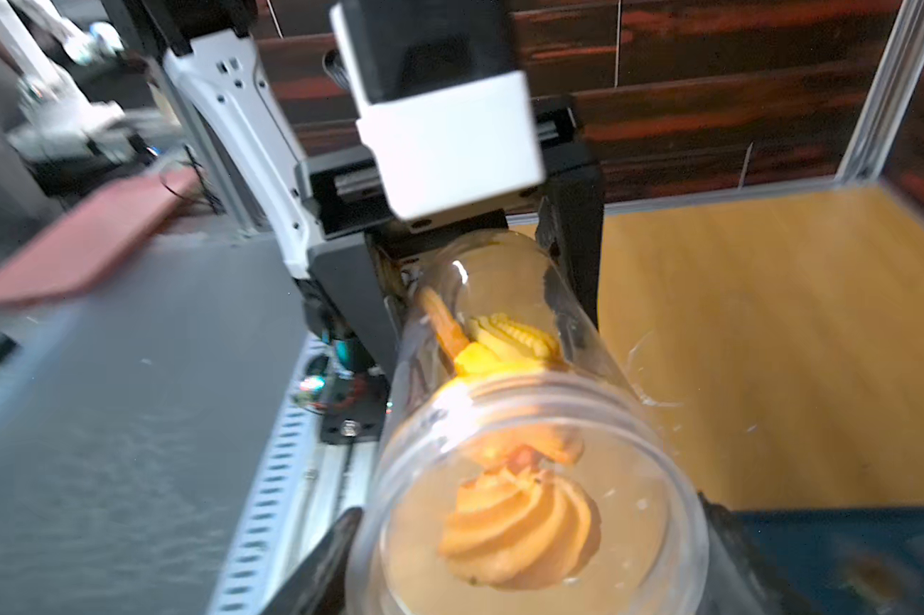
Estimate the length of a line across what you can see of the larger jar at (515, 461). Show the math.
Real span ≈ 5.2 cm
Edges: (379, 461), (672, 461)
Span in the image = 672 − 379 = 293 px
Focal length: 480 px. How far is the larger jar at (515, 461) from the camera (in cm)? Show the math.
Distance from the camera = focal length × real span ÷ span in the image = 480 × 5.2 ÷ 293 = 8.5 cm
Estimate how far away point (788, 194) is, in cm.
75.9
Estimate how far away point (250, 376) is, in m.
0.552
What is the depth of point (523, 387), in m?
0.088
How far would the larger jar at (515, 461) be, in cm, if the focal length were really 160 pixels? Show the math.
Distance from the camera = focal length × real span ÷ span in the image = 160 × 5.2 ÷ 293 = 2.8 cm
